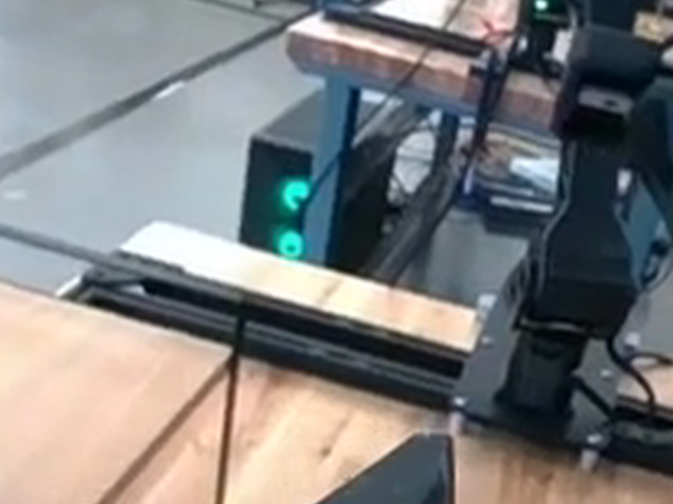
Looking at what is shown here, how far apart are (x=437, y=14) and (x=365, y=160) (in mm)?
430

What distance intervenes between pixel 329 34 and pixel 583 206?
128.3 cm

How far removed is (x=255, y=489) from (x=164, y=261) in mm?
311

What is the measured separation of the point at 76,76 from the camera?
430.0cm

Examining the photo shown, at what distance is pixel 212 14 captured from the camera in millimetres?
5254

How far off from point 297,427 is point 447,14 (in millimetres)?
1468

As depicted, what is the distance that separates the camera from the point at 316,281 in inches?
39.26

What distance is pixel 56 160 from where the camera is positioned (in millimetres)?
3535

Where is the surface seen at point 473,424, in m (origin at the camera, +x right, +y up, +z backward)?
(0.110, -0.138, -0.836)

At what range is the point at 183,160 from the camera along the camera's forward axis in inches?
145.64

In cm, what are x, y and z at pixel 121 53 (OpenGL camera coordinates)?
(-85.2, 80.8, -464.2)

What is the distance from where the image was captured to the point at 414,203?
3.055 m

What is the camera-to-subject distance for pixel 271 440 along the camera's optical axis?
78.4 cm

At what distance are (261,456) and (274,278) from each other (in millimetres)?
255

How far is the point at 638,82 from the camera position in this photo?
45.4cm

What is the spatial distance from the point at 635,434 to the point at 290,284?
0.348m

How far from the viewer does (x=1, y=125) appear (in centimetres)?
374.1

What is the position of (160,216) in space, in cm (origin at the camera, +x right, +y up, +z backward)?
(-50.3, 10.1, -330.3)
